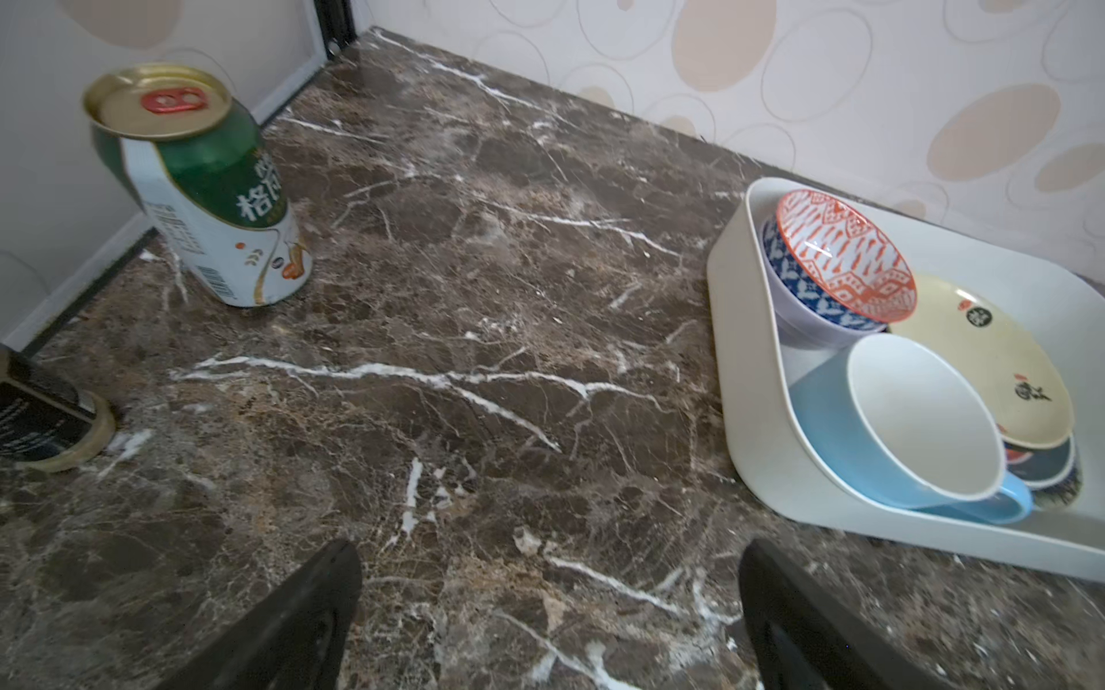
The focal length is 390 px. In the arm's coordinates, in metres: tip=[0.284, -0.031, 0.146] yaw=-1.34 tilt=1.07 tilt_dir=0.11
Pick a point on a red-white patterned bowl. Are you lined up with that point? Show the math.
Red-white patterned bowl: at (844, 250)
Where the gripper would land if it went straight down: (487, 597)
Offset right in the picture ≈ 0.276 m
Offset up in the picture ≈ 0.232 m
Picture right, in the arm's axes = (cos(yaw), sin(yaw)) = (cos(-1.34), sin(-1.34)) = (0.229, -0.973)
Picture up, in the arm's axes = (-sin(yaw), cos(yaw)) = (0.973, 0.229)
Move = offset right × picture right + offset up × picture up = 0.276 × (0.229, -0.973) + 0.232 × (0.973, 0.229) = (0.289, -0.215) m
New position = tip + move = (0.284, -0.031) + (0.289, -0.215) = (0.573, -0.246) m
Distance to move = √(0.289² + (-0.215)²) = 0.360 m
Lined up (within 0.02 m)? 0.360 ≥ 0.02, so no
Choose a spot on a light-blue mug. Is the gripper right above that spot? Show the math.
Light-blue mug: at (915, 418)
Where the gripper would land if it went straight down: (487, 597)
Offset right in the picture ≈ 0.234 m
Offset up in the picture ≈ 0.079 m
Picture right, in the arm's axes = (cos(yaw), sin(yaw)) = (cos(-1.34), sin(-1.34)) = (0.229, -0.973)
Picture up, in the arm's axes = (-sin(yaw), cos(yaw)) = (0.973, 0.229)
Move = offset right × picture right + offset up × picture up = 0.234 × (0.229, -0.973) + 0.079 × (0.973, 0.229) = (0.130, -0.210) m
New position = tip + move = (0.284, -0.031) + (0.130, -0.210) = (0.414, -0.241) m
Distance to move = √(0.130² + (-0.210)²) = 0.247 m
Lined up (within 0.02 m)? 0.247 ≥ 0.02, so no
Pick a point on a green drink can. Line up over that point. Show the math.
Green drink can: at (203, 191)
Where the gripper would land if it went straight down: (487, 597)
Offset right in the picture ≈ -0.157 m
Offset up in the picture ≈ 0.151 m
Picture right, in the arm's axes = (cos(yaw), sin(yaw)) = (cos(-1.34), sin(-1.34)) = (0.229, -0.973)
Picture up, in the arm's axes = (-sin(yaw), cos(yaw)) = (0.973, 0.229)
Move = offset right × picture right + offset up × picture up = -0.157 × (0.229, -0.973) + 0.151 × (0.973, 0.229) = (0.111, 0.187) m
New position = tip + move = (0.284, -0.031) + (0.111, 0.187) = (0.395, 0.156) m
Distance to move = √(0.111² + 0.187²) = 0.217 m
Lined up before moving (within 0.02 m)? 0.217 ≥ 0.02, so no
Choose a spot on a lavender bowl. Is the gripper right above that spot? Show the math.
Lavender bowl: at (811, 327)
Where the gripper would land if it went straight down: (487, 597)
Offset right in the picture ≈ 0.215 m
Offset up in the picture ≈ 0.153 m
Picture right, in the arm's axes = (cos(yaw), sin(yaw)) = (cos(-1.34), sin(-1.34)) = (0.229, -0.973)
Picture up, in the arm's axes = (-sin(yaw), cos(yaw)) = (0.973, 0.229)
Move = offset right × picture right + offset up × picture up = 0.215 × (0.229, -0.973) + 0.153 × (0.973, 0.229) = (0.198, -0.174) m
New position = tip + move = (0.284, -0.031) + (0.198, -0.174) = (0.482, -0.205) m
Distance to move = √(0.198² + (-0.174)²) = 0.264 m
Lined up (within 0.02 m)? 0.264 ≥ 0.02, so no
